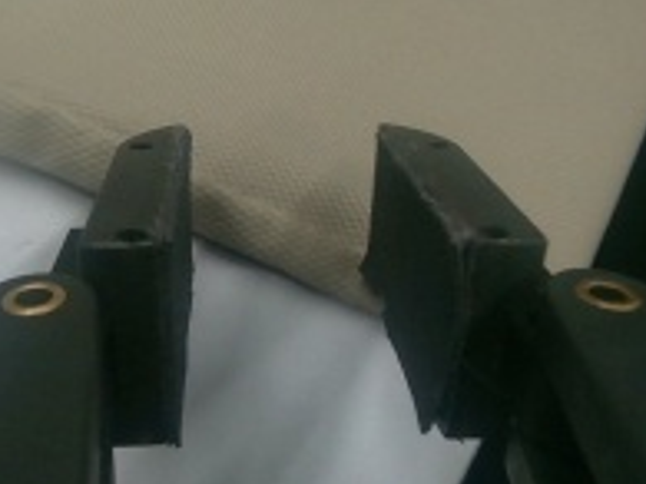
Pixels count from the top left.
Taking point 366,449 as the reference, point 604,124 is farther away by 29 millimeters.
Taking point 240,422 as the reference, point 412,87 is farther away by 23 millimeters.
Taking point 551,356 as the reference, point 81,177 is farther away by 38 millimeters.
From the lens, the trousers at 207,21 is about 134 millimeters away.
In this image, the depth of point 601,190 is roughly 139 millimeters.
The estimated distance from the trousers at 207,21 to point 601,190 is 80 millimeters.
